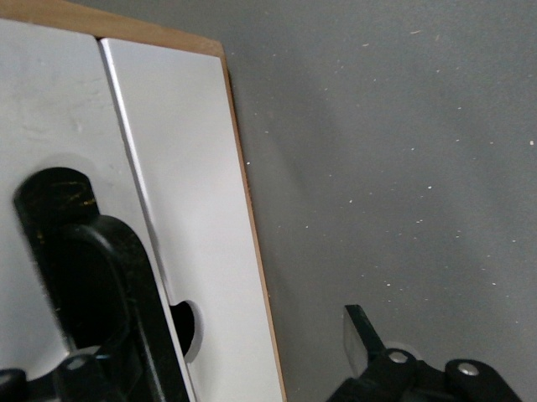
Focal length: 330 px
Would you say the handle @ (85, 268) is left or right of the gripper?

left

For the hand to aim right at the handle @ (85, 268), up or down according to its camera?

up

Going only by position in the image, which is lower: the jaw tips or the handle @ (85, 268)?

the jaw tips

